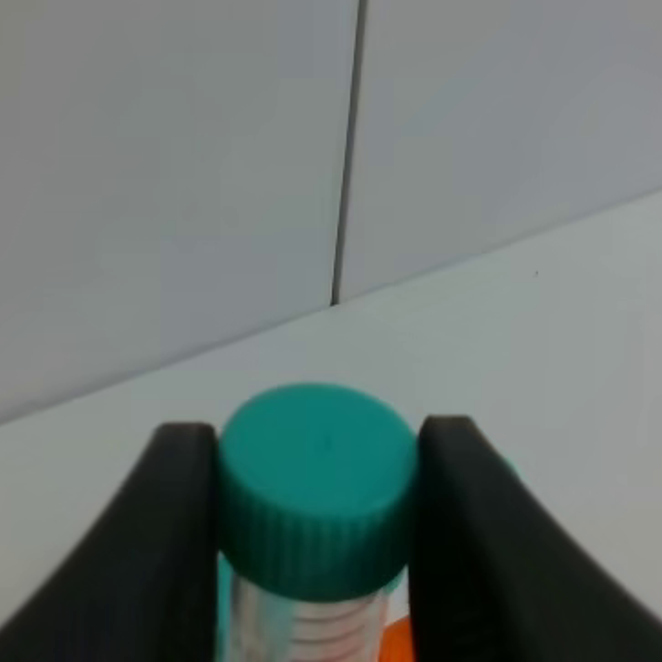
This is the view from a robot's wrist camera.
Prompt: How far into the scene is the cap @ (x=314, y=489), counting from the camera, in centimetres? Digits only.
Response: 10.7

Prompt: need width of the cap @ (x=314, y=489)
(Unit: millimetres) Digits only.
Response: 19

